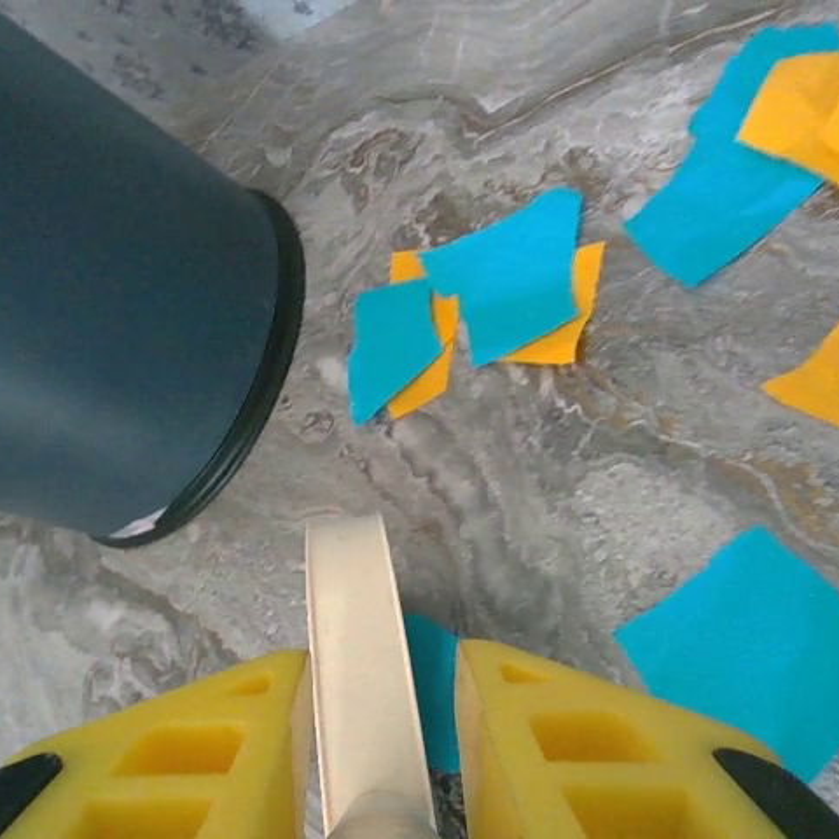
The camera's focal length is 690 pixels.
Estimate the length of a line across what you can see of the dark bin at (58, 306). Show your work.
True span ≈ 21.9 cm
Opposite edges: (60, 58), (60, 523)
Apparent span = 523 - 58 = 465 px
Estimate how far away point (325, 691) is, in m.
0.148
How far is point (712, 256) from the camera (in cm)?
22.1
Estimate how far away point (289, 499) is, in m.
0.315
